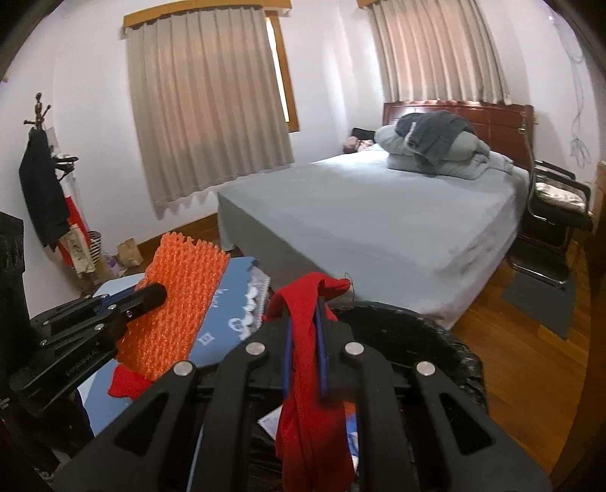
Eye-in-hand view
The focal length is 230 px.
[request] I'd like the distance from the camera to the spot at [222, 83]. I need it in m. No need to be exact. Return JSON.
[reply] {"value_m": 1.72}
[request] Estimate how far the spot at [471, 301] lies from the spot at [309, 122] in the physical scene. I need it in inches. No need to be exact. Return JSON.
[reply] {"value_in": 98}
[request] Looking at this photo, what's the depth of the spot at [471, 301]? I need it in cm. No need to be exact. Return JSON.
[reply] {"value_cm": 72}
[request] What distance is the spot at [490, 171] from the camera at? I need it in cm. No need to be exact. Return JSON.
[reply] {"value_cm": 113}
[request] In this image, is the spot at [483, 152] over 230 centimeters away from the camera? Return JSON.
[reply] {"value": false}
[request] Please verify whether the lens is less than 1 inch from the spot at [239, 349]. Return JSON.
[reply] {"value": false}
